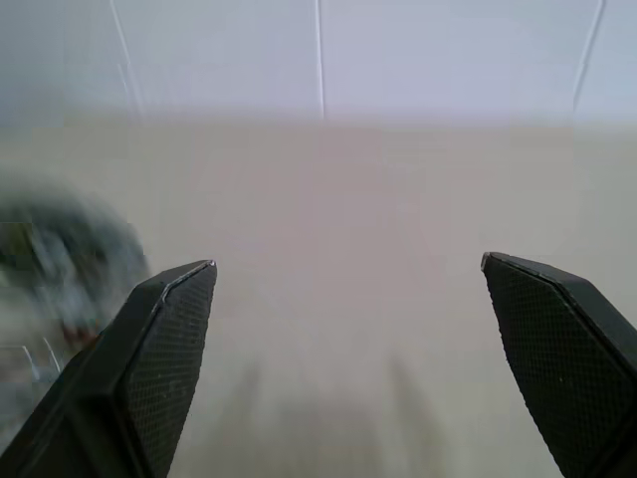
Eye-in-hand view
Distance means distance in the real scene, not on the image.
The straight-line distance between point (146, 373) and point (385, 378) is 175 millimetres.
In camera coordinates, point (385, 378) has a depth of 215 millimetres.
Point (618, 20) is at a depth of 512 millimetres.
